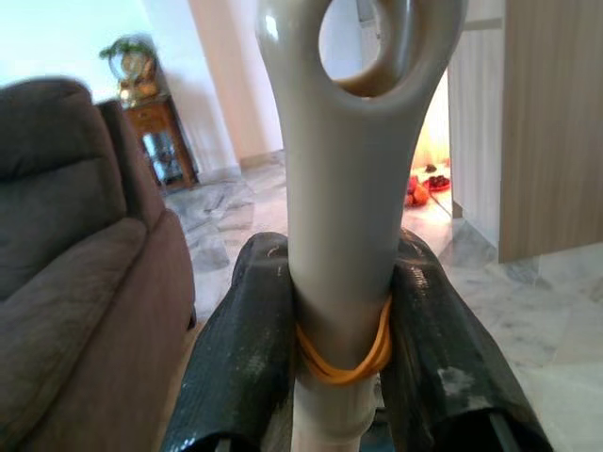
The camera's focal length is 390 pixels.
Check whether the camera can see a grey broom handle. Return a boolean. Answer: True
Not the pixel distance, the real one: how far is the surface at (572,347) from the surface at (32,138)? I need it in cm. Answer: The distance is about 139.7 cm.
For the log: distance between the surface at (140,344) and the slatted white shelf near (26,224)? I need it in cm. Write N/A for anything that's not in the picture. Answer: N/A
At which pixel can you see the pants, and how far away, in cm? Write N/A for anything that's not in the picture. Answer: N/A
